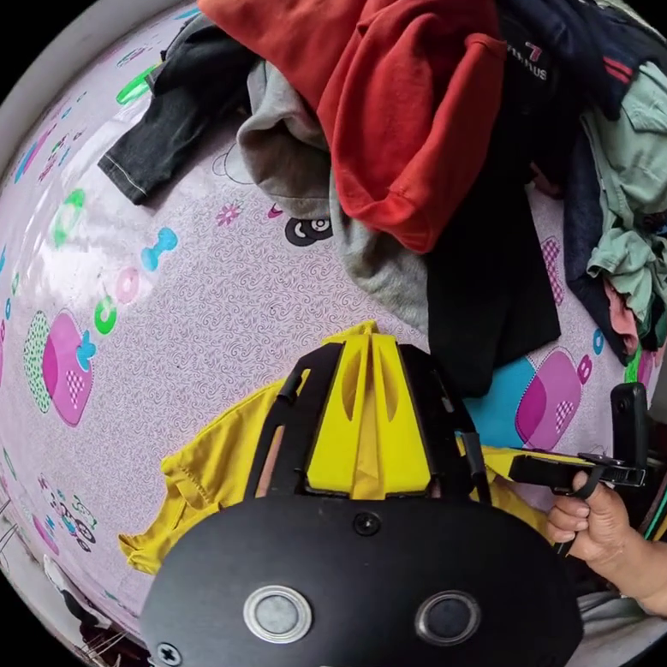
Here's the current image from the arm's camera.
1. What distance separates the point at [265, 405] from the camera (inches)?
about 6.9 in
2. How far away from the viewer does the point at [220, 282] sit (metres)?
about 0.190 m
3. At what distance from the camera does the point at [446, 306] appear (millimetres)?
about 175 mm
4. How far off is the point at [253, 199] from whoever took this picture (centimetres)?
about 19.5 cm
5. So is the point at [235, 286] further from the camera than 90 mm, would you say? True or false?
true
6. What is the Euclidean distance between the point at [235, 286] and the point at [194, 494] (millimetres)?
about 183 mm
